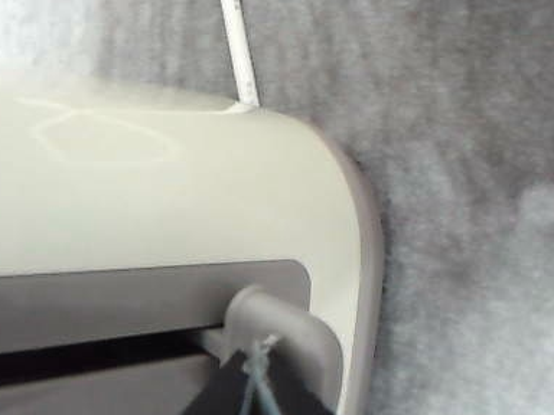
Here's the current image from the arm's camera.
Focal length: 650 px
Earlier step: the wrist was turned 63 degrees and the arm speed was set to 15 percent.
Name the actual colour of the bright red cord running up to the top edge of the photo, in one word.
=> White
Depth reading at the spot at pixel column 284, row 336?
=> around 131 mm
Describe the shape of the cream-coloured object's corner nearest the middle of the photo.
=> It is a smoothly rounded corner.
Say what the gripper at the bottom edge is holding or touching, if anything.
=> It seems to be up against the rounded grey tab on the front of the cream-coloured object, though the contact is hard to see.
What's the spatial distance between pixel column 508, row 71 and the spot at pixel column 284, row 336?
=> around 81 mm
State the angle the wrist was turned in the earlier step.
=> 63 degrees
